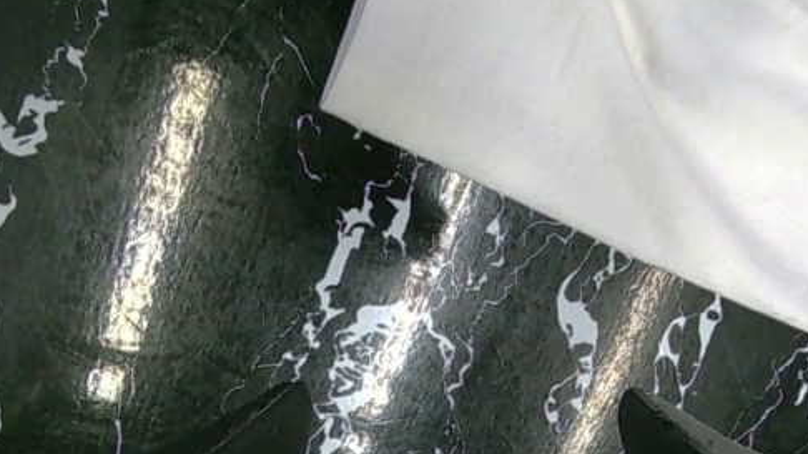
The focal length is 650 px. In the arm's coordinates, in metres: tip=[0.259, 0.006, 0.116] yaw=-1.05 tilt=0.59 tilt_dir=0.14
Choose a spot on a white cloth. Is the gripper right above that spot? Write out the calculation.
White cloth: pixel (690, 87)
Going straight down, the gripper lands at: (400, 283)
Offset right in the picture ≈ 0.111 m
Offset up in the picture ≈ 0.073 m
Picture right, in the arm's axes = (cos(yaw), sin(yaw)) = (cos(-1.05), sin(-1.05)) = (0.498, -0.867)
Picture up, in the arm's axes = (-sin(yaw), cos(yaw)) = (0.867, 0.498)
Move = offset right × picture right + offset up × picture up = 0.111 × (0.498, -0.867) + 0.073 × (0.867, 0.498) = (0.119, -0.060) m
Target = tip + move = (0.259, 0.006) + (0.119, -0.060) = (0.378, -0.054) m
Length of the move = √(0.119² + (-0.060)²) = 0.133 m
Lined up (within 0.02 m)? 0.133 ≥ 0.02, so no
